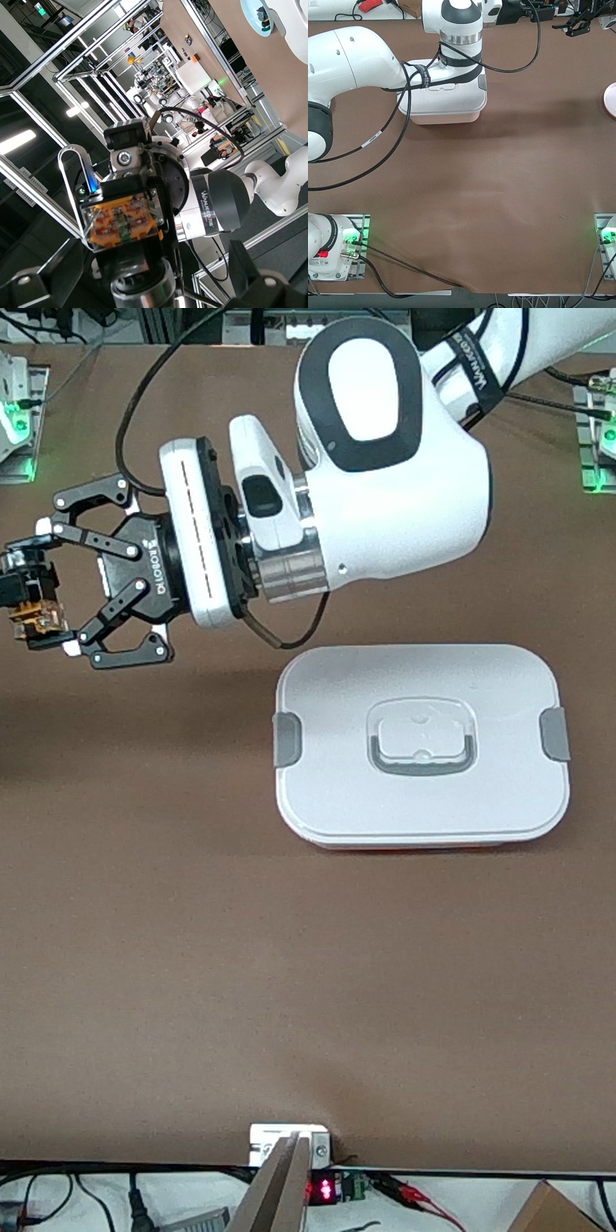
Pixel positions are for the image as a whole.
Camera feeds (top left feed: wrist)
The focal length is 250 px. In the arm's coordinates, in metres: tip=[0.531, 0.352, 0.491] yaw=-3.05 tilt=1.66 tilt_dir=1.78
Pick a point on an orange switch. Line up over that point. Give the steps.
Orange switch: at (123, 221)
Going straight down, the gripper lands at: (161, 243)
Gap right in the picture ~ -0.041 m
Gap up in the picture ~ 0.040 m
Picture right, in the arm's axes = (cos(yaw), sin(yaw)) = (cos(-3.05), sin(-3.05)) = (-0.996, -0.091)
Picture up, in the arm's axes = (-sin(yaw), cos(yaw)) = (0.091, -0.996)
Move = gap right * picture right + gap up * picture up = -0.041 * (-0.996, -0.091) + 0.040 * (0.091, -0.996) = (0.044, -0.036) m
New position = tip + move = (0.531, 0.352) + (0.044, -0.036) = (0.575, 0.316) m
Distance to move = sqrt(0.044**2 + (-0.036)**2) = 0.057 m
Lined up before moving (within 0.02 m)? 0.057 >= 0.02, so no
